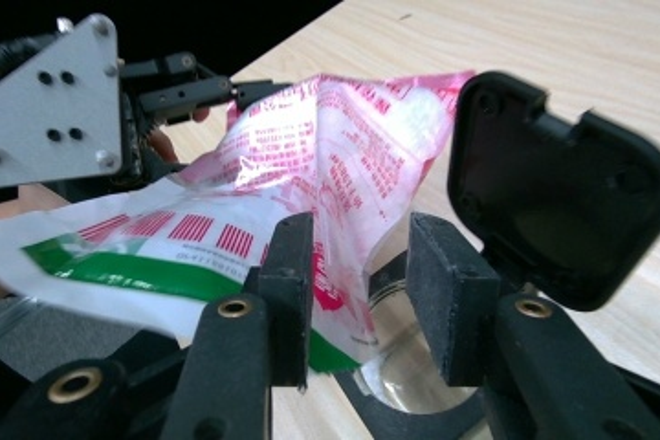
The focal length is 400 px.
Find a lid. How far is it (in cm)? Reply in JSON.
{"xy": [561, 184], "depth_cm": 12.1}
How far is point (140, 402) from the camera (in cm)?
6.4
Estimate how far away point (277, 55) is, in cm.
48.6
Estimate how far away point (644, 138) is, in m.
0.096
